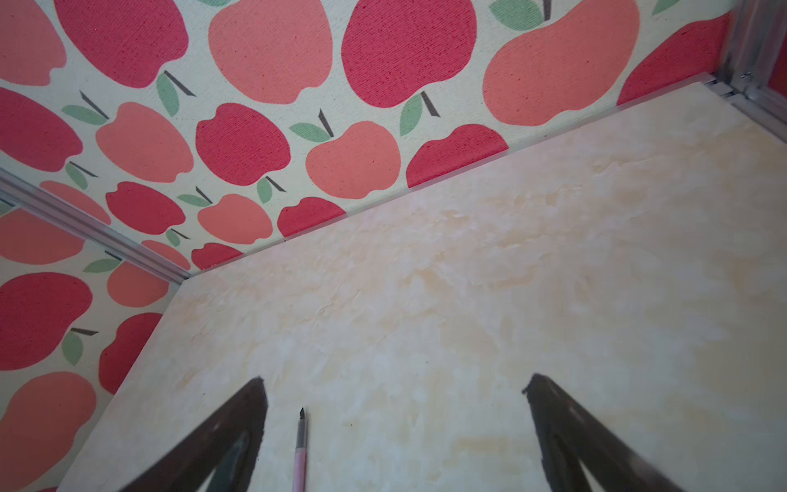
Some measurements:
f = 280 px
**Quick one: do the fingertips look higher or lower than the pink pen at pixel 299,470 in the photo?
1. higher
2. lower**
1

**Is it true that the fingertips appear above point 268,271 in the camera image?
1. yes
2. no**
2

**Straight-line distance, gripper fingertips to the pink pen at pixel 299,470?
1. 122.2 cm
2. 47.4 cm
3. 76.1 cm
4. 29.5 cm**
4

